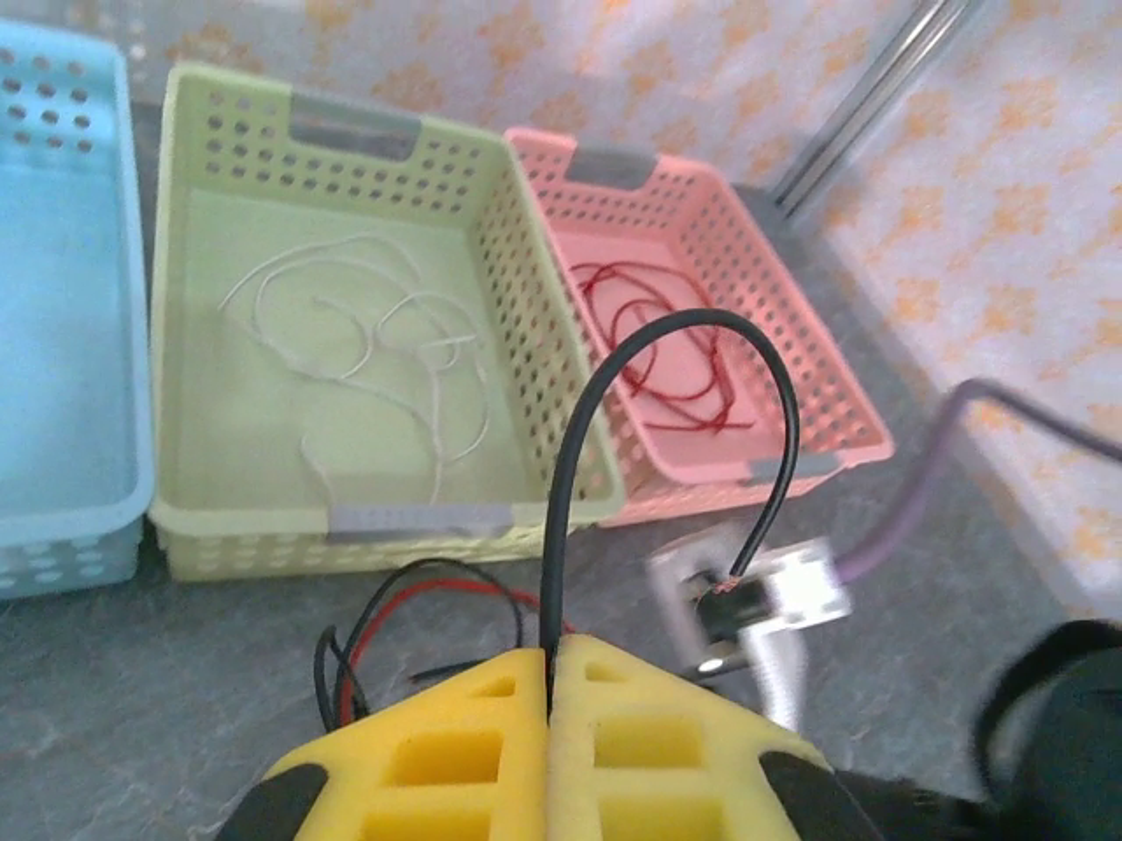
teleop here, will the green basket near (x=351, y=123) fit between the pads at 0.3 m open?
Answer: Yes
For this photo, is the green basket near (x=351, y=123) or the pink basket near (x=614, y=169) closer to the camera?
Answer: The green basket
